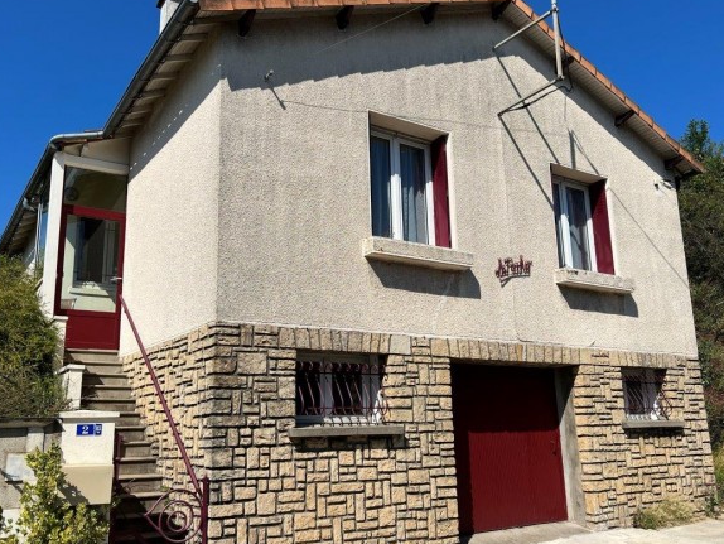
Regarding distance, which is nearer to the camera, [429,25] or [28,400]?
[28,400]

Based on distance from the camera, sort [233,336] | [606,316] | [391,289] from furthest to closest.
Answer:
[606,316]
[391,289]
[233,336]

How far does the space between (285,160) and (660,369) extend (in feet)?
22.5

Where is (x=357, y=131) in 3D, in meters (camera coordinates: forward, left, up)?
(7.71, 0.05, 1.59)

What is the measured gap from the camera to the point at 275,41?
7.36m

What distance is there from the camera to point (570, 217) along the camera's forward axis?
33.5ft

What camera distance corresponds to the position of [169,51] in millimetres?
7504

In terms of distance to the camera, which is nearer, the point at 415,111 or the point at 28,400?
the point at 28,400

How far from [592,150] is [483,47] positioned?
2.46 metres

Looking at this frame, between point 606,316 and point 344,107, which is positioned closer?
point 344,107

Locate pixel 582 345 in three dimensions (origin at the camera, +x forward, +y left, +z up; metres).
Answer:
(9.21, -3.01, -1.00)

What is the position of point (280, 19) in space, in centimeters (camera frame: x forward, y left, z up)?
(742, 89, 275)

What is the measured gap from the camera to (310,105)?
7.41 metres

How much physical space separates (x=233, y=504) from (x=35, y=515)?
64.1 inches

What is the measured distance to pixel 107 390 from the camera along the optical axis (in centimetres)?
821

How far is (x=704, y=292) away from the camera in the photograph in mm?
15907

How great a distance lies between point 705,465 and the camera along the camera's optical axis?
1020 centimetres

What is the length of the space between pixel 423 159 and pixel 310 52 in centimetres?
200

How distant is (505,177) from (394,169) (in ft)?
5.39

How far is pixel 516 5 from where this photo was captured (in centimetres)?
948

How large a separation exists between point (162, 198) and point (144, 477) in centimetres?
326

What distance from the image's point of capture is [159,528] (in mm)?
5585

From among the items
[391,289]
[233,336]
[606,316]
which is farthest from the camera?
[606,316]
